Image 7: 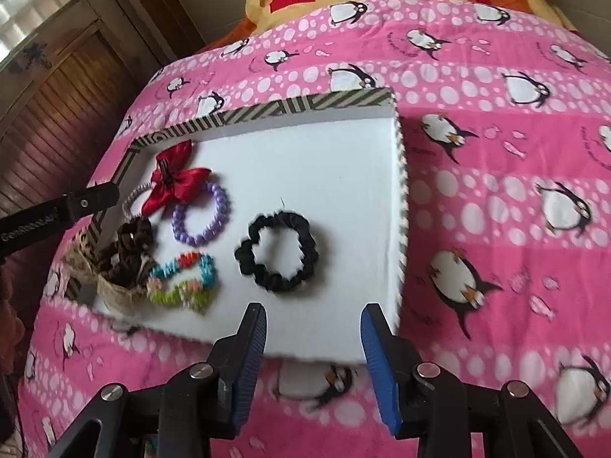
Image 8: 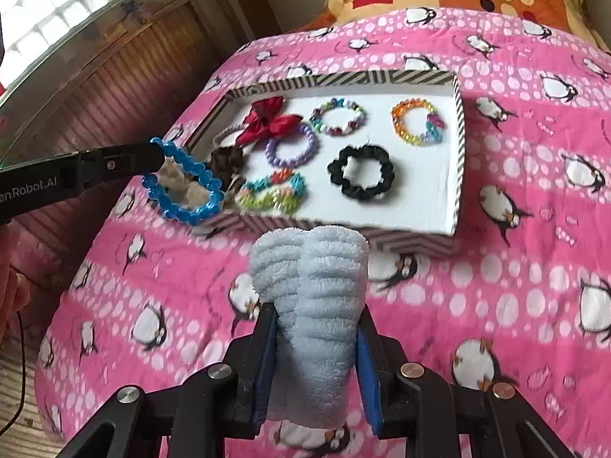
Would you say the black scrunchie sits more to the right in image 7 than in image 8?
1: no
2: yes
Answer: 1
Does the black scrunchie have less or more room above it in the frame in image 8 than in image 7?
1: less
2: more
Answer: 1
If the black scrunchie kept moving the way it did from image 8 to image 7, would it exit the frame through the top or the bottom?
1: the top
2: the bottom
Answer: 2
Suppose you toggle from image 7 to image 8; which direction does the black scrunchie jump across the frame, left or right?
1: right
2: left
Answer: 1
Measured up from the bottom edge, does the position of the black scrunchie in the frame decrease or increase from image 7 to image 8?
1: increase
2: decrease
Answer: 1
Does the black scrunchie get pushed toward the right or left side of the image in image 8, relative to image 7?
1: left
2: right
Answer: 2
